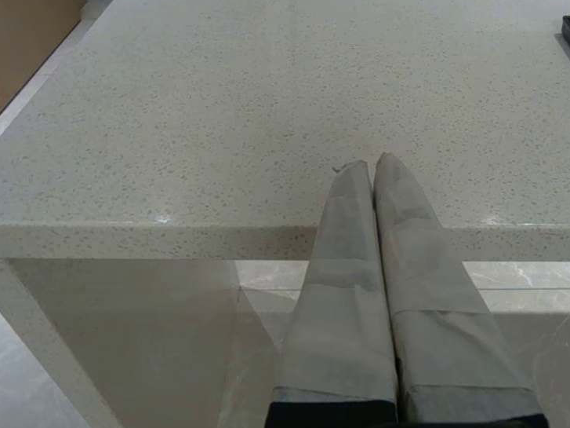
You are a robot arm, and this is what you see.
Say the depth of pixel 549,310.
128 cm
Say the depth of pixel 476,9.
65 cm
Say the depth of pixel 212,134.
47 cm
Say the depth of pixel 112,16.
67 cm
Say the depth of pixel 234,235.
39 cm
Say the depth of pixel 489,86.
50 cm
